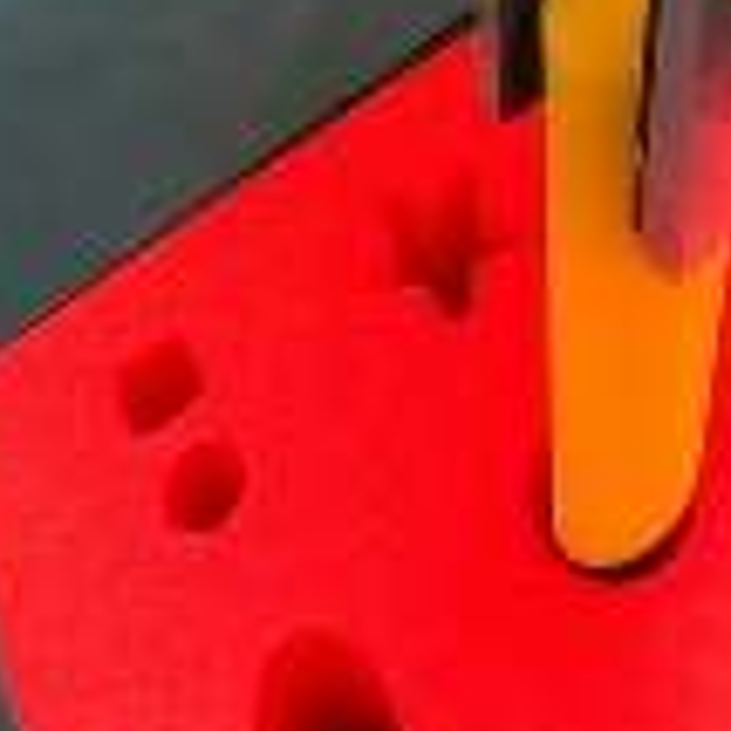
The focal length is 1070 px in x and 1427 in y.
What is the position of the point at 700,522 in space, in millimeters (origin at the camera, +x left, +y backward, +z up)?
(-68, -211, -24)

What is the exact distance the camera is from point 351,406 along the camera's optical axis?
24.0 centimetres

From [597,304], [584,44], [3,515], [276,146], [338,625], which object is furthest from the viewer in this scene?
[276,146]

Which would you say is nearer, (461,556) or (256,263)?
(461,556)

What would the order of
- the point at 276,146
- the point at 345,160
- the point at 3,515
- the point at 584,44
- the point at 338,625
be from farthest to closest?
1. the point at 276,146
2. the point at 345,160
3. the point at 3,515
4. the point at 338,625
5. the point at 584,44

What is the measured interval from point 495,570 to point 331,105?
0.541 ft

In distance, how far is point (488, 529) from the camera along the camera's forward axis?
220 millimetres

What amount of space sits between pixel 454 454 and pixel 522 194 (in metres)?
0.058

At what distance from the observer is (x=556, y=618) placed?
0.209m

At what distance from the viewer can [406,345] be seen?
24.5 cm

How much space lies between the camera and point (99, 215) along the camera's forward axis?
33.2cm

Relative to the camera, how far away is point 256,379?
0.248 m

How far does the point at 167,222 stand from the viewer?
1.105 feet

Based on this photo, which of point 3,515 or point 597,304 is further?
point 3,515

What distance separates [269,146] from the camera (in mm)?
343

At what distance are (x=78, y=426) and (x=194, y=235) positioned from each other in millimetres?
45

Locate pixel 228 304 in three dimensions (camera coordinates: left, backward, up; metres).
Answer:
(0.031, -0.260, 0.011)

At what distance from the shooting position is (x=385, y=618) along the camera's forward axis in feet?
0.709

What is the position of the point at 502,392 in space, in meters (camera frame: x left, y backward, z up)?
(-0.030, -0.234, -0.005)

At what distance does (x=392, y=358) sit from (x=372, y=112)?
0.199 ft

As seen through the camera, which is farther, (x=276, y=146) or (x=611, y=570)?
(x=276, y=146)

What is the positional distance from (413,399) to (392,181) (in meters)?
0.050

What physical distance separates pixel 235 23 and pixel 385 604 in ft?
0.562
